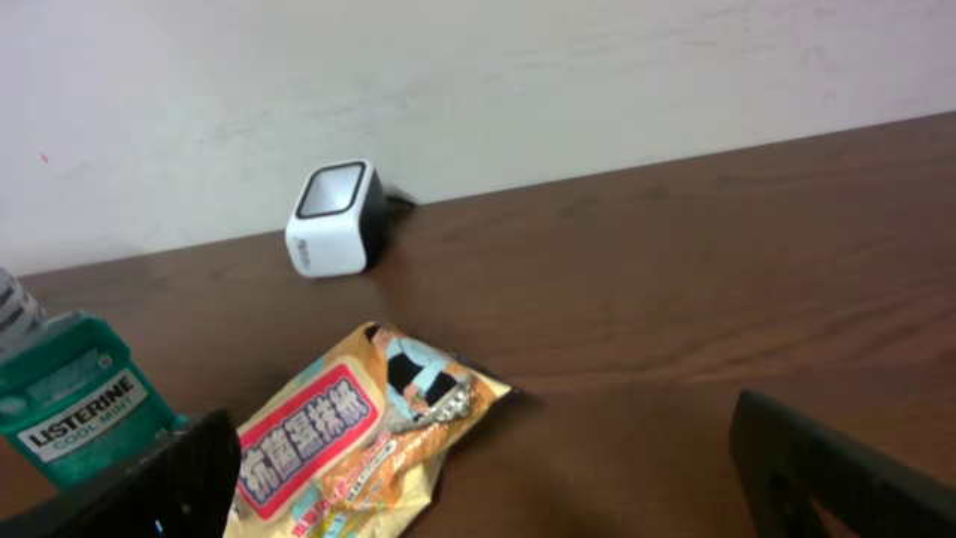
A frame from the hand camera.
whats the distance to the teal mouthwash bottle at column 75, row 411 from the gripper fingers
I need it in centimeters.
Approximately 27.8 centimetres.

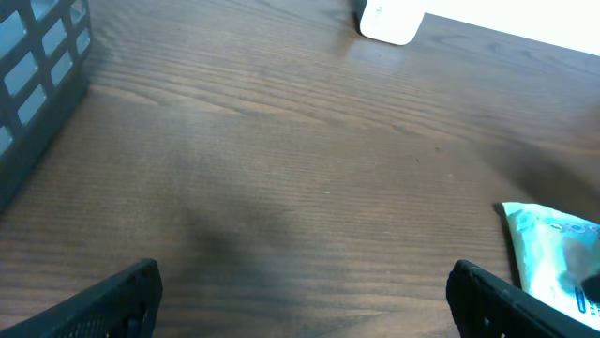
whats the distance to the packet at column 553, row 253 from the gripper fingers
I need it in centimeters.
Approximately 26.4 centimetres.

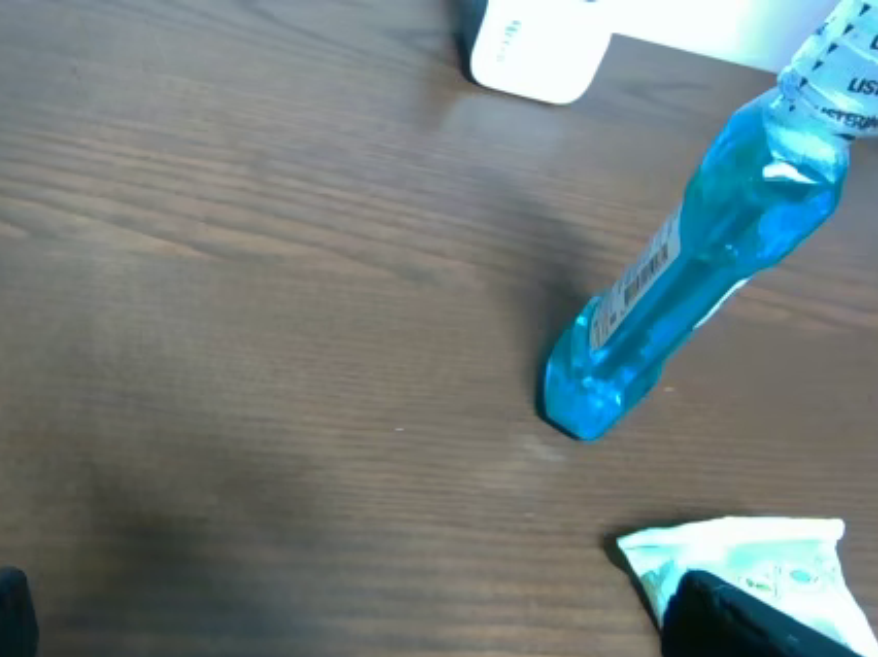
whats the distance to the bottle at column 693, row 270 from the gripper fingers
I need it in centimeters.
Approximately 17.8 centimetres.

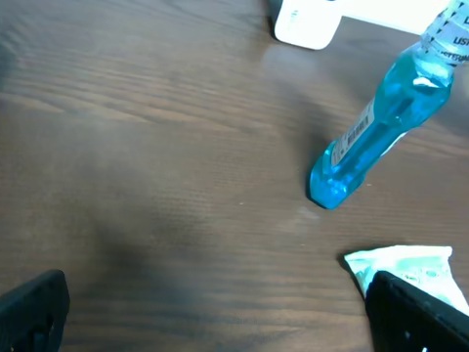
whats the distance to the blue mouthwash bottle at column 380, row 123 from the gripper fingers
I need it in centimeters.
Approximately 17.7 centimetres.

